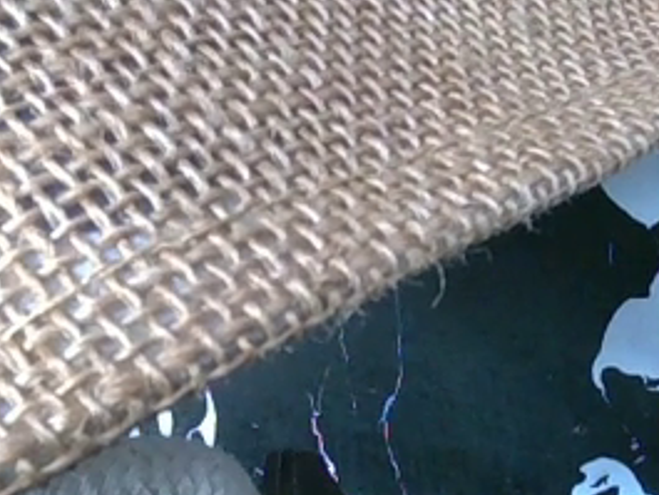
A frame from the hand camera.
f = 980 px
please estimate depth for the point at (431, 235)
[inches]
approx. 3.0 in
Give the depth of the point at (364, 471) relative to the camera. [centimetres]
approx. 21.0 cm
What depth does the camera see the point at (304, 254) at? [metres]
approx. 0.071 m
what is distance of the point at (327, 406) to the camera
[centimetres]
approx. 21.3 cm
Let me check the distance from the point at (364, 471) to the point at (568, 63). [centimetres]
approx. 12.5 cm
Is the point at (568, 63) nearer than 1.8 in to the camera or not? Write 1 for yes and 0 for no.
0
